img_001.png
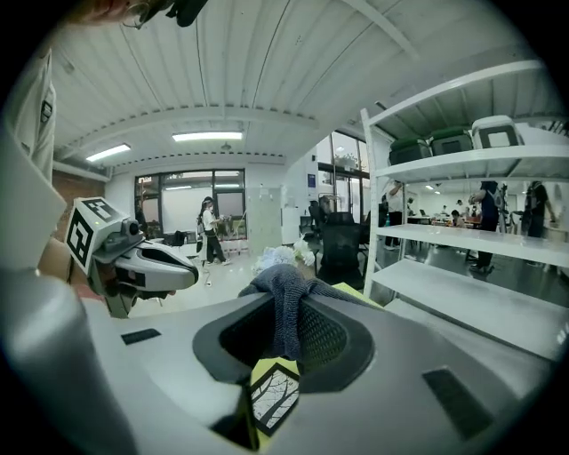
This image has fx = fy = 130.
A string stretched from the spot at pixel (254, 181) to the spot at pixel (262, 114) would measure 7 feet.
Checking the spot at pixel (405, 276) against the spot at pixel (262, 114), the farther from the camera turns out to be the spot at pixel (262, 114).
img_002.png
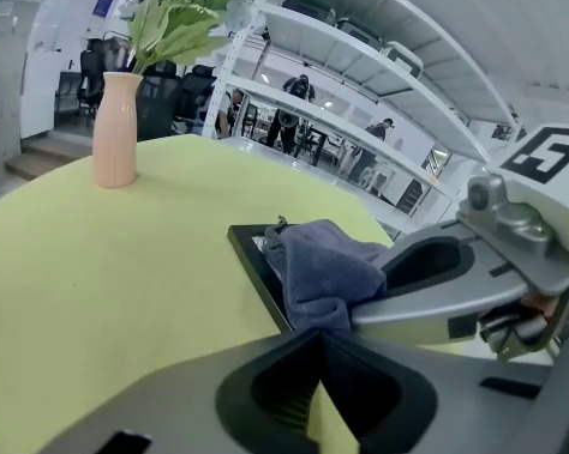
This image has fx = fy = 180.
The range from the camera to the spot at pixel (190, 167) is 1 foot.
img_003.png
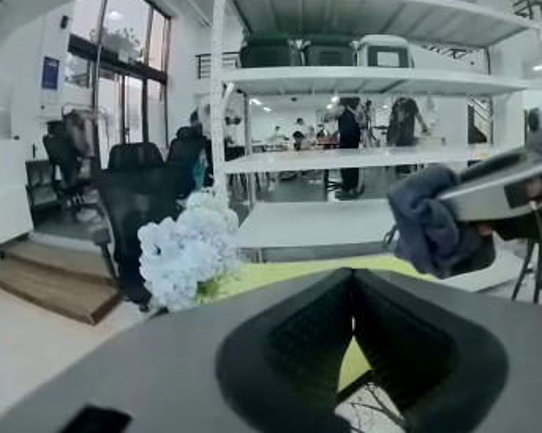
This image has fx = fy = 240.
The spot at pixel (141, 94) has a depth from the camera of 18 feet.
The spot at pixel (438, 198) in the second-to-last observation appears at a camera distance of 5 feet.
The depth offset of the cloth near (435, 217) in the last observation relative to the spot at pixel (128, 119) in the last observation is -16 feet.
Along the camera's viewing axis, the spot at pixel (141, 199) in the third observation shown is 5 feet out.
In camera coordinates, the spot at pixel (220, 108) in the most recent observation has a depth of 3 feet.
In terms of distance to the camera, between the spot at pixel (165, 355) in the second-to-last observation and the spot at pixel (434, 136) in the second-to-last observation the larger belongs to the spot at pixel (434, 136) in the second-to-last observation.
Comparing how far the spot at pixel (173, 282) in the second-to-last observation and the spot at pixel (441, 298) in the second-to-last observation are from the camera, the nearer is the spot at pixel (441, 298) in the second-to-last observation.
